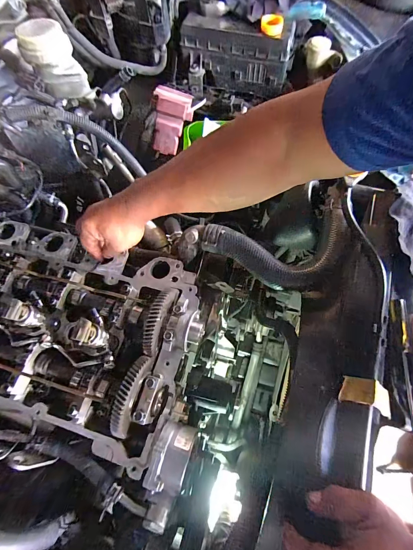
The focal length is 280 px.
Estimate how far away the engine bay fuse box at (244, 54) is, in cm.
59.0
